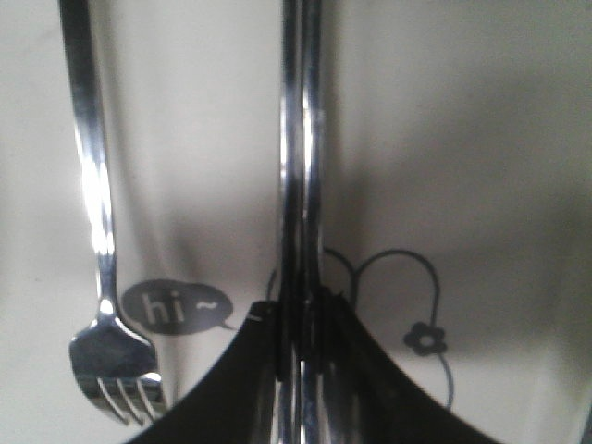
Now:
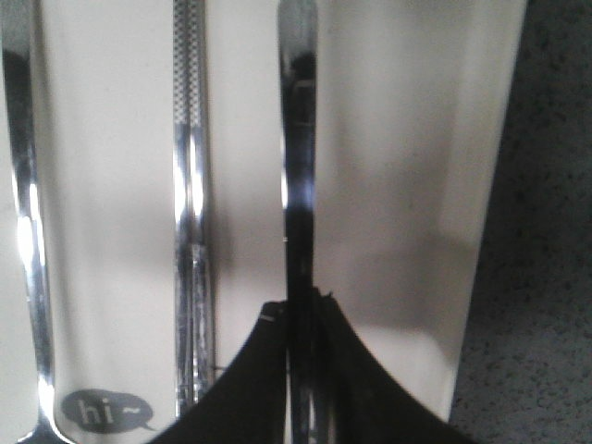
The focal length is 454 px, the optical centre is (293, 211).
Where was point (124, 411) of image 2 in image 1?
[198, 306]
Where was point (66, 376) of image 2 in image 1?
[128, 263]
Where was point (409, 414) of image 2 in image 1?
on the gripper
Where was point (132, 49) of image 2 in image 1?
out of view
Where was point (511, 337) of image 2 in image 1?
out of view
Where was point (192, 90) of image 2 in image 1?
out of view
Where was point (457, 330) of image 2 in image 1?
out of view
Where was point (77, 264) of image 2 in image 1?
[139, 115]
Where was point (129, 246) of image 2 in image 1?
[206, 89]
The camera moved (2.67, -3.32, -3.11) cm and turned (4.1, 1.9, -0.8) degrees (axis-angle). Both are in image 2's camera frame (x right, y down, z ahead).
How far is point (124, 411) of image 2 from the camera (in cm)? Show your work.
Match in image 1: (198, 306)
Lens distortion: small
Without the rotation = (198, 306) rotated by (-4.1, -1.9, 0.8) degrees = (179, 340)
Shift in y = 340 - 411 = -71 px
Pixels from centre = 340 - 211 = 129 px
Depth = (focal length × move down - pixels from centre × move ahead) / shift = (454 × (-3.32) - 129 × (-3.11)) / (-71) = (-1507.28 - (-401.19)) / (-71) = -1106.09 / (-71) = 15.6 cm
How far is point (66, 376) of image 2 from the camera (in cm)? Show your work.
Match in image 1: (128, 263)
Lens distortion: small
Without the rotation = (128, 263) rotated by (-4.1, -1.9, 0.8) degrees = (108, 295)
Shift in y = 295 - 376 = -81 px
Pixels from centre = 295 - 211 = 84 px
Depth = (focal length × move down - pixels from centre × move ahead) / shift = (454 × (-3.32) - 84 × (-3.11)) / (-81) = (-1507.28 - (-261.24)) / (-81) = -1246.04 / (-81) = 15.4 cm
